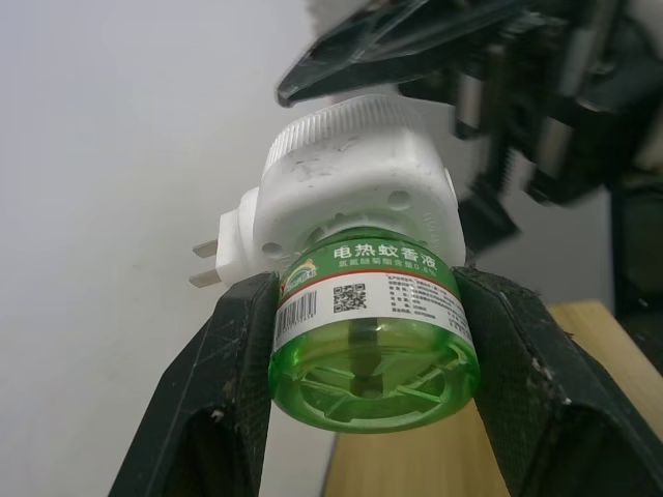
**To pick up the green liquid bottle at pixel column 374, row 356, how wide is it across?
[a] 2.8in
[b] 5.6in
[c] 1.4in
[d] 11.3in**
[c]

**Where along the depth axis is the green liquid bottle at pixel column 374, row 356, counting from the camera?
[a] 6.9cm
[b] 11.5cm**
[a]

